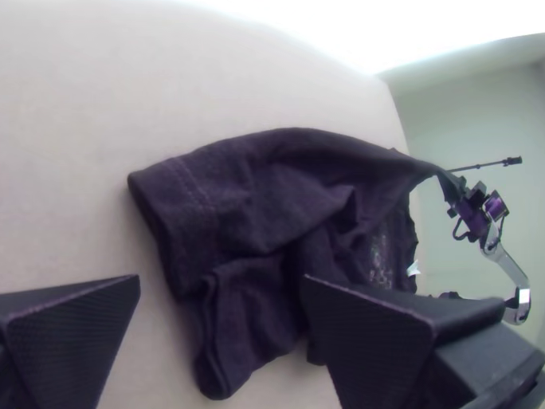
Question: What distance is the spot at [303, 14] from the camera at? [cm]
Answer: 38.0 cm.

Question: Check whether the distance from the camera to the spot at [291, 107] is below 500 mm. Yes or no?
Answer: Yes.

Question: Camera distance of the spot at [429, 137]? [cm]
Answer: 143.4 cm.

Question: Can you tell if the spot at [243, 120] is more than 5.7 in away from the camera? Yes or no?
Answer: Yes.

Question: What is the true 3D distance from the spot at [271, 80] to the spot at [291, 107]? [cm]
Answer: 3.5 cm.

